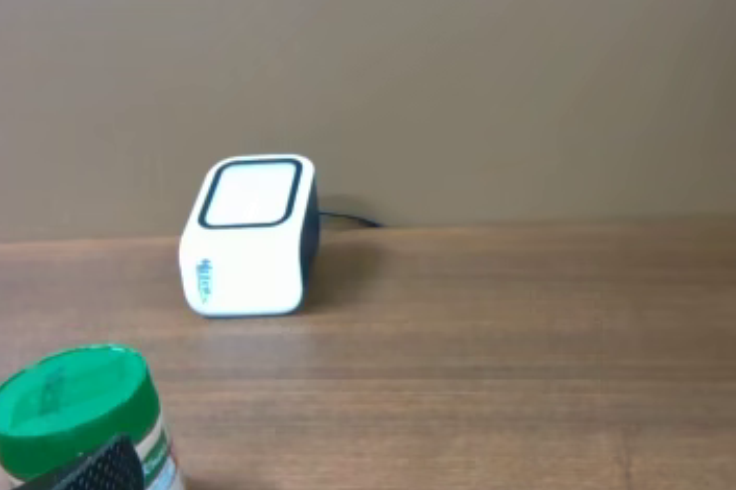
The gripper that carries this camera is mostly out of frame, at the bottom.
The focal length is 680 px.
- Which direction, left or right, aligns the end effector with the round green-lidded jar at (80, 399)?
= left
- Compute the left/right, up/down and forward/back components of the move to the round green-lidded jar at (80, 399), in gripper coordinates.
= 16.8 cm left, then 11.5 cm down, then 15.9 cm forward.
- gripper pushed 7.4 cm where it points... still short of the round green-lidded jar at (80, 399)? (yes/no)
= Yes.
